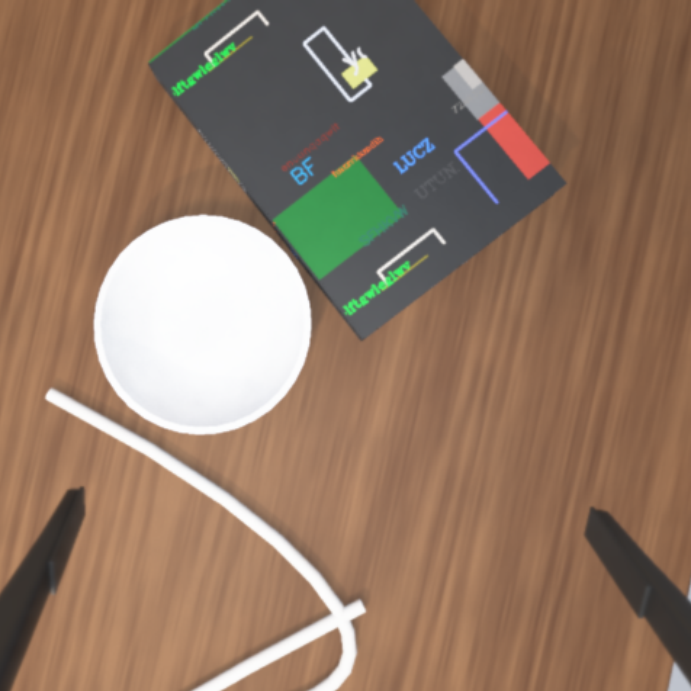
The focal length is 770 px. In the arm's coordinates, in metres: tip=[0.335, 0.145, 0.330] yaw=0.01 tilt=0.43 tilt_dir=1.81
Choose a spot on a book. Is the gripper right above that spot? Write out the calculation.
Book: pixel (357, 141)
Spot straight below the gripper: (332, 437)
Gap right in the picture ≈ 0.006 m
Gap up in the picture ≈ 0.145 m
Picture right, in the arm's axes = (cos(yaw), sin(yaw)) = (cos(0.01), sin(0.01)) = (1.000, 0.010)
Picture up, in the arm's axes = (-sin(yaw), cos(yaw)) = (-0.010, 1.000)
Move = gap right × picture right + gap up × picture up = 0.006 × (1.000, 0.010) + 0.145 × (-0.010, 1.000) = (0.005, 0.145) m
Goal = tip + move = (0.335, 0.145) + (0.005, 0.145) = (0.340, 0.290) m
Distance to move = √(0.005² + 0.145²) = 0.145 m
Lined up (within 0.02 m)? 0.145 ≥ 0.02, so no
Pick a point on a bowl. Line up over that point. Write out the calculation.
Bowl: pixel (202, 324)
Spot straight below the gripper: (332, 437)
Gap right in the picture ≈ -0.068 m
Gap up in the picture ≈ 0.055 m
Picture right, in the arm's axes = (cos(yaw), sin(yaw)) = (cos(0.01), sin(0.01)) = (1.000, 0.010)
Picture up, in the arm's axes = (-sin(yaw), cos(yaw)) = (-0.010, 1.000)
Move = gap right × picture right + gap up × picture up = -0.068 × (1.000, 0.010) + 0.055 × (-0.010, 1.000) = (-0.069, 0.054) m
Goal = tip + move = (0.335, 0.145) + (-0.069, 0.054) = (0.266, 0.199) m
Distance to move = √((-0.069)² + 0.054²) = 0.088 m
Lined up already (within 0.02 m)? 0.088 ≥ 0.02, so no
